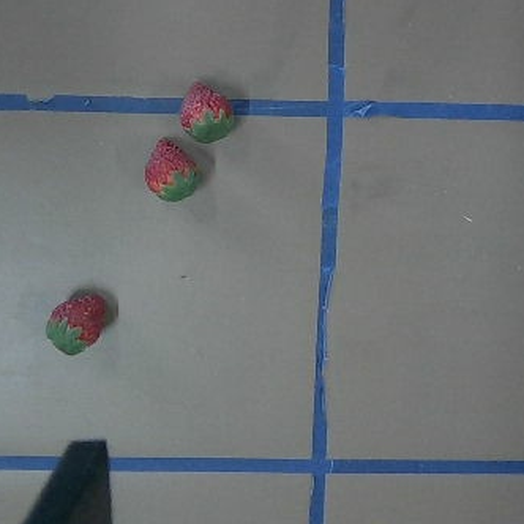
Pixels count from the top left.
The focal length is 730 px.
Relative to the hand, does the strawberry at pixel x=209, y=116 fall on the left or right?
Left, judging by the image.
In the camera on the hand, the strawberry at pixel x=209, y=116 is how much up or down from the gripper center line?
7.2 cm up in the wrist view.
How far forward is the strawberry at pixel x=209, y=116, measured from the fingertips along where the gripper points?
27.0 cm along the approach axis.
